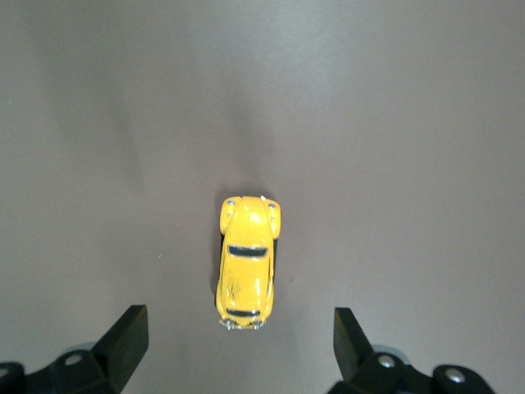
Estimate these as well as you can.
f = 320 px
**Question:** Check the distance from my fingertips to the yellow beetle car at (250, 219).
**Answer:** Right now, the yellow beetle car at (250, 219) is 0.08 m from the gripper tips.

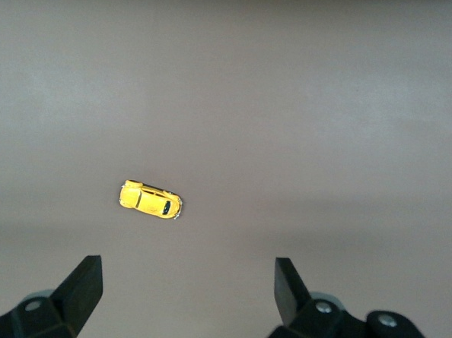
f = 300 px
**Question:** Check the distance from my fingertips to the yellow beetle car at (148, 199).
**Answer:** Right now, the yellow beetle car at (148, 199) is 0.35 m from the gripper tips.

